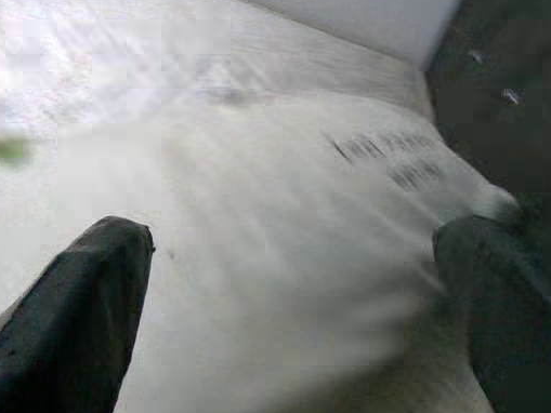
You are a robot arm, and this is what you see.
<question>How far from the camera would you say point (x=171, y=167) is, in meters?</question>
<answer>Maybe 0.311 meters.</answer>
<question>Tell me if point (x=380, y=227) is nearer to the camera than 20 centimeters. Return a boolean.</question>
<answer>false</answer>
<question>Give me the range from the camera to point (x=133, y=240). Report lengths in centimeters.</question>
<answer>Point (x=133, y=240) sits about 8.9 centimeters away.</answer>
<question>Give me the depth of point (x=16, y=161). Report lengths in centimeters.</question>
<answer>About 29.7 centimeters from the camera.</answer>
